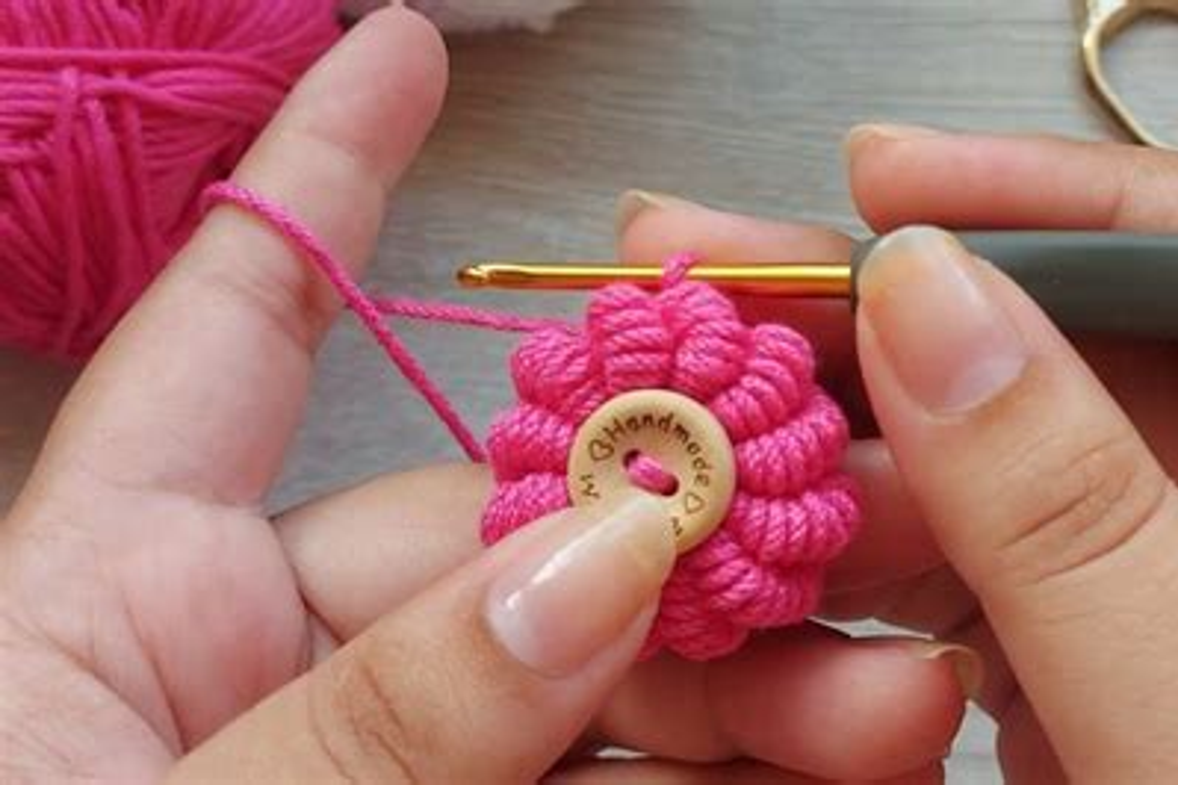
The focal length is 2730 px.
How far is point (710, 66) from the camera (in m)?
0.417
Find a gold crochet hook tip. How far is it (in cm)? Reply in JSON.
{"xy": [653, 278], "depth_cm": 31.6}
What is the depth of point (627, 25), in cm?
41.7
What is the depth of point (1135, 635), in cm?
28.7
